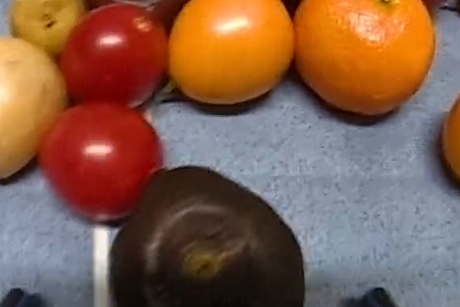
Q: Imagine a barrier running down the right edge of the frame. Which would be nearer to it sideways, the dark purple fruit located at x=206, y=265 or the red tomato located at x=100, y=157?
A: the dark purple fruit
Q: From the viewpoint of someone facing the lens, which side is the red tomato located at x=100, y=157 on when compared to the dark purple fruit located at x=206, y=265, right or left?
A: right
Q: Taking the top-left corner as the origin, which would have the minimum y pixel coordinate, the red tomato located at x=100, y=157 or the dark purple fruit located at x=206, y=265?
A: the red tomato
Q: After rotating the image 180 degrees, would the red tomato located at x=100, y=157 be shown higher than the dark purple fruit located at x=206, y=265?
A: no
